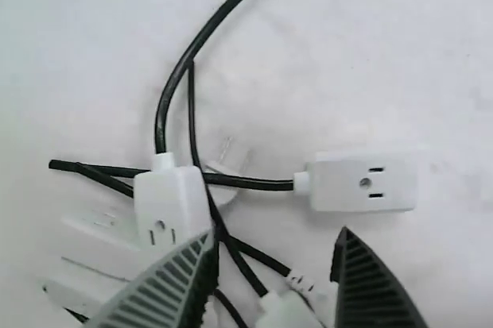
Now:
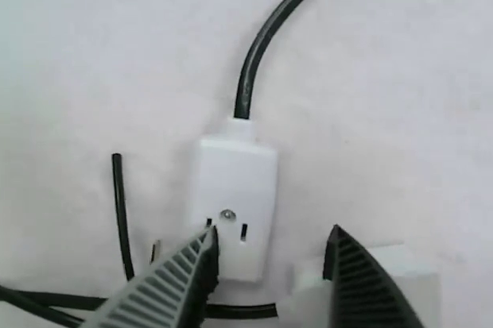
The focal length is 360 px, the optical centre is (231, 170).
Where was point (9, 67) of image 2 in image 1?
out of view
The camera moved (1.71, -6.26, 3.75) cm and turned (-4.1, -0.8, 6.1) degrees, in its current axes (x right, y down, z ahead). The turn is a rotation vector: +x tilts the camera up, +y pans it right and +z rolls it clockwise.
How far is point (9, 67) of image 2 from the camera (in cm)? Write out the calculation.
Match in image 1: out of view, so can't triangulate
Depth by eye ≈ 13.2 cm
